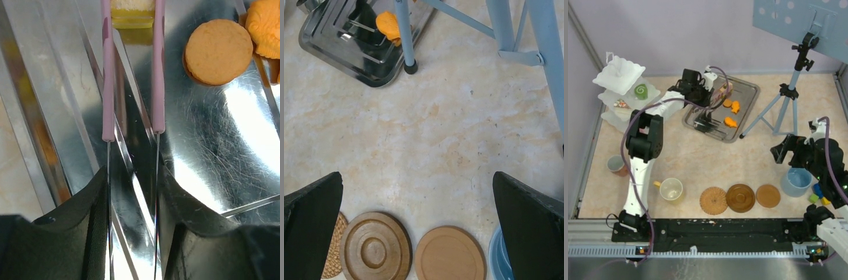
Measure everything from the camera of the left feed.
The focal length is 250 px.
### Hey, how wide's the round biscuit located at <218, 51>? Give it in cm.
4.2 cm

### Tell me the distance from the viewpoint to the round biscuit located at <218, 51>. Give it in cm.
16.2 cm

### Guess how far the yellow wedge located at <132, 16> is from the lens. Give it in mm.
150 mm

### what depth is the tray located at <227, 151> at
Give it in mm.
174 mm

